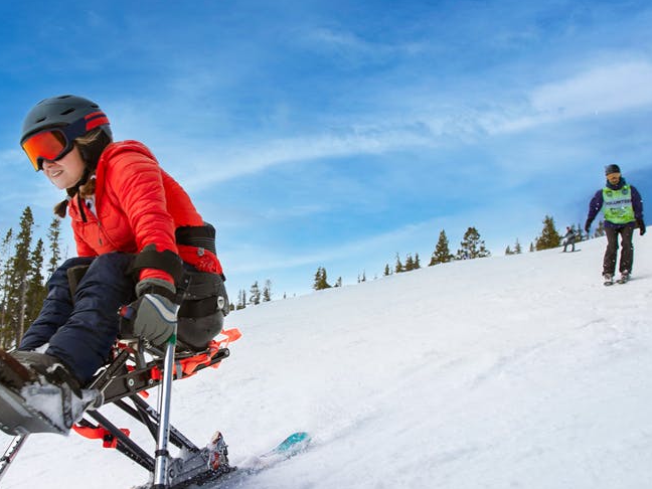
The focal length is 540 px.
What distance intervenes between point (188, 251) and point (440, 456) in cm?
184

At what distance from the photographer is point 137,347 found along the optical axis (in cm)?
266

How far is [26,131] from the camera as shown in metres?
2.83

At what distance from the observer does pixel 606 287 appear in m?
10.9

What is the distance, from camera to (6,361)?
6.10 feet

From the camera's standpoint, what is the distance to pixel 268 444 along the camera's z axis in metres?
4.72

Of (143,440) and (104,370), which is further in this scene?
(143,440)

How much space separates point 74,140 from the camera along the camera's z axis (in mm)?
2887

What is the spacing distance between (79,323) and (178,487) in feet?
4.93

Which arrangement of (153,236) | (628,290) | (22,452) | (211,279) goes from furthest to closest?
(628,290)
(22,452)
(211,279)
(153,236)

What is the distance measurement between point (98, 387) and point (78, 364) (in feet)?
1.18

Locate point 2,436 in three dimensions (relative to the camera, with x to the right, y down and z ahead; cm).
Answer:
(-450, 266, 659)

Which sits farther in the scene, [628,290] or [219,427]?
[628,290]

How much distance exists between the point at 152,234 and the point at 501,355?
14.7 ft

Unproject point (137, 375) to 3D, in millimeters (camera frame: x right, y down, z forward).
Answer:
(-1029, 713, 2741)

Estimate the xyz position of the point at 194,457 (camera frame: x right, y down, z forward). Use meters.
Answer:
(-0.87, 1.42, 3.37)

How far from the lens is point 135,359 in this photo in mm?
2693

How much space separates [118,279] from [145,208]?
379 millimetres

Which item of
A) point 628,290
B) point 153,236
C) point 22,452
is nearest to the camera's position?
point 153,236

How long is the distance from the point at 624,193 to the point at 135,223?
1151 centimetres

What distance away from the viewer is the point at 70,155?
2.90m

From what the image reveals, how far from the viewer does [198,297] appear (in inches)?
119

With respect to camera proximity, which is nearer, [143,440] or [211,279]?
[211,279]
